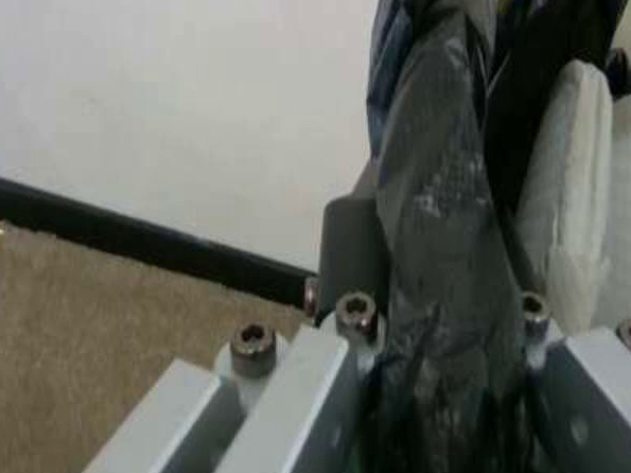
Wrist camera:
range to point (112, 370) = 621mm
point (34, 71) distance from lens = 571mm
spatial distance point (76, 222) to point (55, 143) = 87mm
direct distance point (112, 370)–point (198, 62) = 282mm
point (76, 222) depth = 676mm
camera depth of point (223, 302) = 721mm
